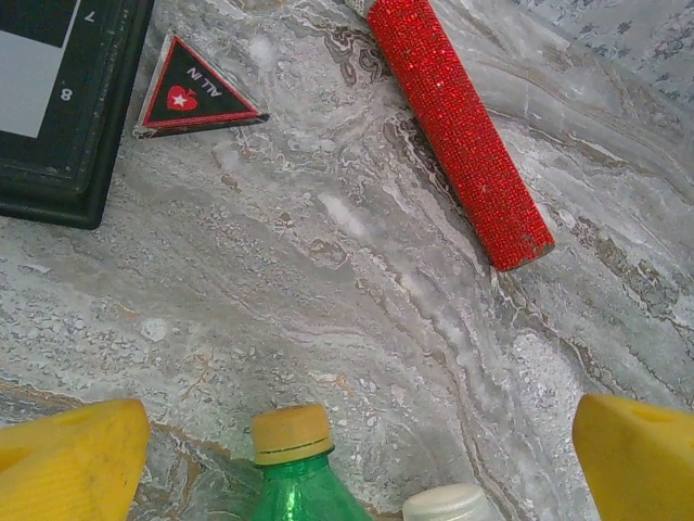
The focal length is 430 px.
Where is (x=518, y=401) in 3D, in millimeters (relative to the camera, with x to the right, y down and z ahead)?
(101, 85, 258)

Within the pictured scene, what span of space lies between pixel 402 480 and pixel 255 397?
0.087 metres

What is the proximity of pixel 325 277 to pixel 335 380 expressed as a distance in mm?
54

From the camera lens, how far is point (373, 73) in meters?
0.284

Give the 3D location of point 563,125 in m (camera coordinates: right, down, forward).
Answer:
(0.177, -0.114, 0.355)

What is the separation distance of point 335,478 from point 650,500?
4.67 inches

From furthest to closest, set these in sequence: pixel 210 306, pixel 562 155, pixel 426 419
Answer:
pixel 562 155 > pixel 426 419 > pixel 210 306

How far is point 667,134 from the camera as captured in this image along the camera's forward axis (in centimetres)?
42.1

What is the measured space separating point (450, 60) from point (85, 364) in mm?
251

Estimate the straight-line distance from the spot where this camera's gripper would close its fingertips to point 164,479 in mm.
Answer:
127

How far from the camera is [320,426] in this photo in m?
0.166

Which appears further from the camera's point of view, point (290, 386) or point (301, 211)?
point (301, 211)

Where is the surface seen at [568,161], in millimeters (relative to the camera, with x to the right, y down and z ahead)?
(176, -81, 344)

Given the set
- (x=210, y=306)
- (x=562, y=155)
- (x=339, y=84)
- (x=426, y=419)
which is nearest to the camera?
(x=210, y=306)

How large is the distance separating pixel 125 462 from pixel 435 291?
0.645 ft

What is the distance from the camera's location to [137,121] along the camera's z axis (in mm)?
209

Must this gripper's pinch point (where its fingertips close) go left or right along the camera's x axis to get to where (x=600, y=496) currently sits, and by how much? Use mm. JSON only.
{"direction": "right", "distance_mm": 49}

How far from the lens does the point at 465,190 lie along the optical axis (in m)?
0.262

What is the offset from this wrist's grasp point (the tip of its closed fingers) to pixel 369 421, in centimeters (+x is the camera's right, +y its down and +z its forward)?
(0.7, 4.7, 12.4)

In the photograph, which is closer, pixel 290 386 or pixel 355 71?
pixel 290 386

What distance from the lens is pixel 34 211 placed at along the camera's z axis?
0.175 meters

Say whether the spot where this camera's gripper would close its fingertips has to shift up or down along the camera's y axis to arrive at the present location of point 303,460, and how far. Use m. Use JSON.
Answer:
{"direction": "down", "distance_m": 0.039}

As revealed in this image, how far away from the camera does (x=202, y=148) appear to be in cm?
22.1

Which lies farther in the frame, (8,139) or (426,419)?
(426,419)

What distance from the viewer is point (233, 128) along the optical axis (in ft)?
0.761

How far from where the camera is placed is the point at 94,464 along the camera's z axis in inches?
3.01

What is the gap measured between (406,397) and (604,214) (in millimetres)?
238
